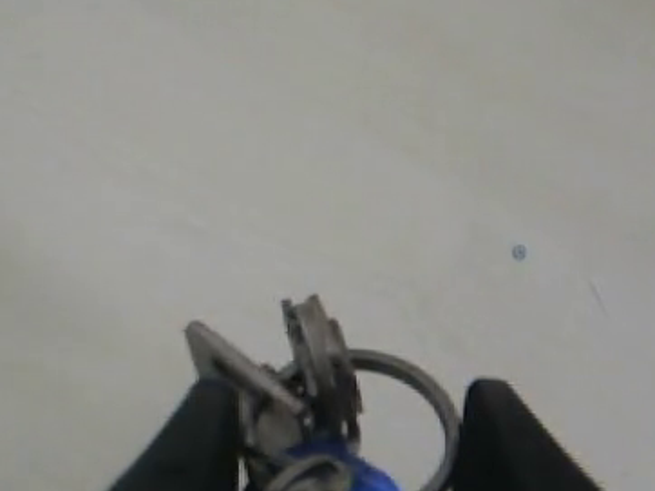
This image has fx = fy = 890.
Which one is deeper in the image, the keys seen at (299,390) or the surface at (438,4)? surface at (438,4)
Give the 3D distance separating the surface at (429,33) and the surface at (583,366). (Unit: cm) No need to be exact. 12
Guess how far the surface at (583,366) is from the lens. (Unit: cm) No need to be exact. 25
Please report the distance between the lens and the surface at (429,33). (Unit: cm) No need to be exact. 29
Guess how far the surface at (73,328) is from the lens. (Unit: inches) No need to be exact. 9
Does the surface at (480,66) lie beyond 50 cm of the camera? no
